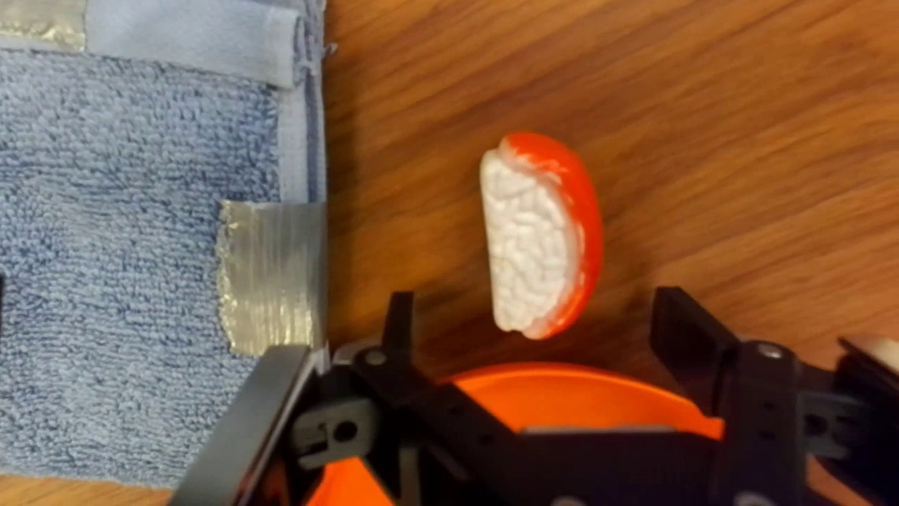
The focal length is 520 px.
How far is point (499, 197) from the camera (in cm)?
14.2
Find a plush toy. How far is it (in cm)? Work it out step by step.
Pixel: (526, 242)
Edges: (533, 134), (554, 335)
Size in the image = √((554 − 533)² + (335 − 134)²) = 202 px
Physical size ≈ 5.7 cm
Distance = focal length × physical size / size in the image = 520 × 5.7 / 202 = 14.7 cm
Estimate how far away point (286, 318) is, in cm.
16.0
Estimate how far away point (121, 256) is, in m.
0.154
